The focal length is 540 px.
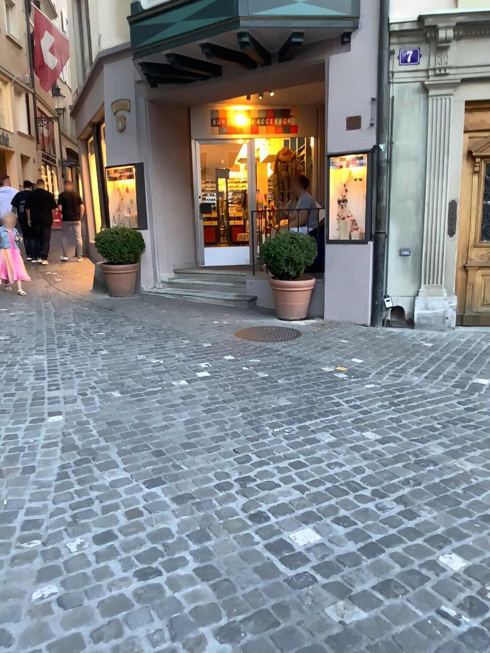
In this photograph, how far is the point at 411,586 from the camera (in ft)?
6.20

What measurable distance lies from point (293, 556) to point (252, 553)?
0.16m

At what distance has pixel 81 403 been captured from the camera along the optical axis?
12.2ft

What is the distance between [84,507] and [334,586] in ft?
3.77

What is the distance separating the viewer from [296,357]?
4.96 meters

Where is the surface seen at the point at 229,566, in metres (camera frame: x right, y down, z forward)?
(-0.05, 0.91, 1.99)

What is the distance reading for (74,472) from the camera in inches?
108

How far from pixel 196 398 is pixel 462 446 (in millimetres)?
1748

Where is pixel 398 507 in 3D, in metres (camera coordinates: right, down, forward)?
(0.69, 0.84, 2.42)

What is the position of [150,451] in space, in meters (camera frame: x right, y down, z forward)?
(-0.51, 0.73, 2.98)

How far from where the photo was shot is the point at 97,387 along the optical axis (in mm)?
4016

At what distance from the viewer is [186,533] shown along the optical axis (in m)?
2.21

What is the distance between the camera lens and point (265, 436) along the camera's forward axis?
10.5 ft

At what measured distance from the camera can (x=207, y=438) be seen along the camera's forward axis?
3.16 metres

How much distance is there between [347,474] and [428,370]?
219 centimetres

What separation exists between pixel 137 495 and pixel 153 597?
0.71 metres

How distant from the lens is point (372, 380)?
4.32 meters

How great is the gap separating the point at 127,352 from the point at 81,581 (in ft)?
10.3
